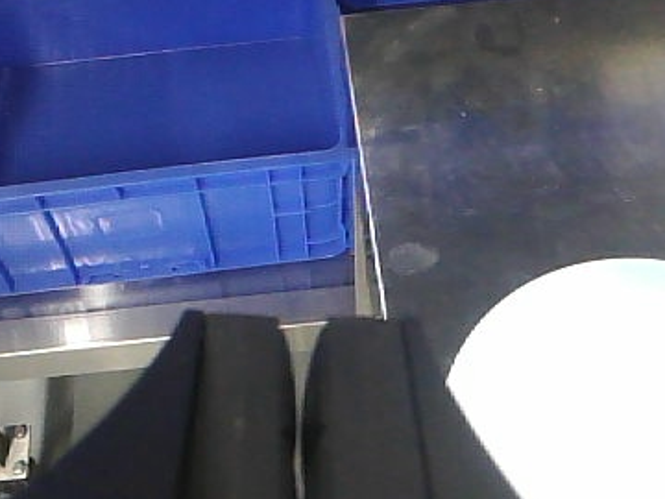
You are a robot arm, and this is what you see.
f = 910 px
Input: Tell me the distance from the viewpoint to the open blue crate at (120, 135). In millimetres, please.
Output: About 1000 mm
Input: From this vantage point, how far off is the point at (148, 477) in millimetres?
Output: About 81 mm
Input: If I'm looking through this camera, how far away is the point at (279, 176) in millimetres?
Output: About 776 mm
Input: Tell me how far it is between the open blue crate at (120, 135) and the point at (148, 477). In millimetres, please.
Output: About 957 mm
